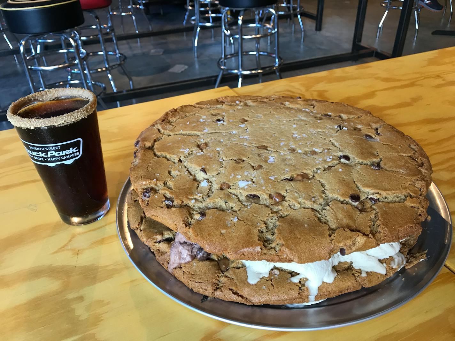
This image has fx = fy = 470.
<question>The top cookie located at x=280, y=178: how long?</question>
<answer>31.8cm</answer>
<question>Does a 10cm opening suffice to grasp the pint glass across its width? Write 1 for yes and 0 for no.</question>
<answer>1</answer>
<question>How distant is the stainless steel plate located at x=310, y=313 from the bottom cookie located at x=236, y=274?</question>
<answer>7.8cm</answer>
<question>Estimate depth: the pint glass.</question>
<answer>48.8cm</answer>
